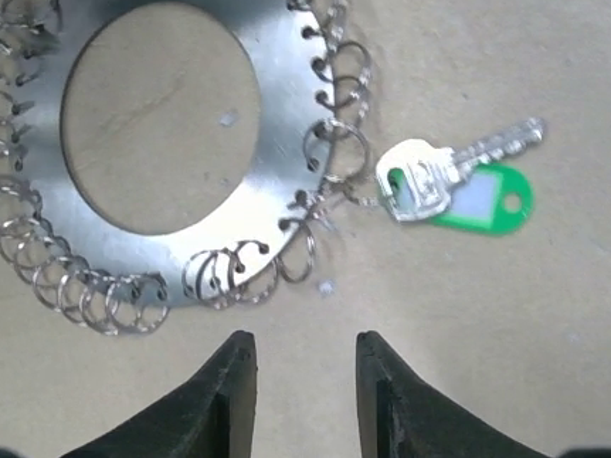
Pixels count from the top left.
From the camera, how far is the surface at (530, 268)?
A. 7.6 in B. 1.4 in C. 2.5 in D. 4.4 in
A. 7.6 in
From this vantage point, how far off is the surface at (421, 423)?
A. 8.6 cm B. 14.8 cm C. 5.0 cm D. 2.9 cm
A. 8.6 cm
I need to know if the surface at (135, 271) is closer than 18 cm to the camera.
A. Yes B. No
B. No
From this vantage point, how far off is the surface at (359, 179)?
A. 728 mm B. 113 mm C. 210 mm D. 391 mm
C. 210 mm
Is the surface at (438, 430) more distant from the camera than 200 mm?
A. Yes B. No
B. No
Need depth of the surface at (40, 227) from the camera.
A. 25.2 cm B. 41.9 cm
A. 25.2 cm
